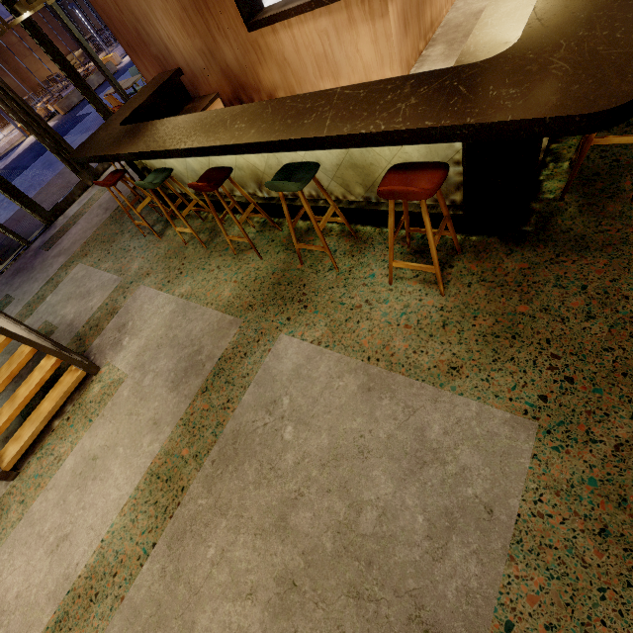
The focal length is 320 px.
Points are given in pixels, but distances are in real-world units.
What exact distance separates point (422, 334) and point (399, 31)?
13.8ft

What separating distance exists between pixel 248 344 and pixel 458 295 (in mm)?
1872

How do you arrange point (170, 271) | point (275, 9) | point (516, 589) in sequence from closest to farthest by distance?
point (516, 589) → point (170, 271) → point (275, 9)

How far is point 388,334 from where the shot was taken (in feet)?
8.22

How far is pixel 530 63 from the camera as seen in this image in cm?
169

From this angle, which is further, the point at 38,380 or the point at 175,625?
the point at 38,380

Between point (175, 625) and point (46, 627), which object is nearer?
point (175, 625)

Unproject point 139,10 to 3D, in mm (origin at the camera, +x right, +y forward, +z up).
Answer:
(-2996, 5371, 5195)

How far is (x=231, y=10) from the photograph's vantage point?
15.3 feet

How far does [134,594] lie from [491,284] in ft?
11.1

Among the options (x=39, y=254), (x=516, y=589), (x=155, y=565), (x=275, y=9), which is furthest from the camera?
(x=39, y=254)

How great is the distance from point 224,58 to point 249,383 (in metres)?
5.72

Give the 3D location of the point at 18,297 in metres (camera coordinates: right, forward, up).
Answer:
(-5.19, 5.51, 0.34)

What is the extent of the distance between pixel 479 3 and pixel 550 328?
5.81m

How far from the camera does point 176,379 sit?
3.10 m

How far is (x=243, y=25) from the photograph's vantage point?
15.6 ft

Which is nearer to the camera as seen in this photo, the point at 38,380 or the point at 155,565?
the point at 155,565

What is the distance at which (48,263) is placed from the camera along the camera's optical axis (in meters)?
5.79

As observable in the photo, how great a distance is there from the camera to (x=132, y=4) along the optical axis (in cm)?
535

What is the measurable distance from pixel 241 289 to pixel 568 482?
119 inches

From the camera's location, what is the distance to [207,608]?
77.6 inches

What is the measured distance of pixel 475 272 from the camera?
8.25 feet

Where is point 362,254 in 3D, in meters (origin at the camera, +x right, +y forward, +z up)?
(0.44, 3.06, 0.60)
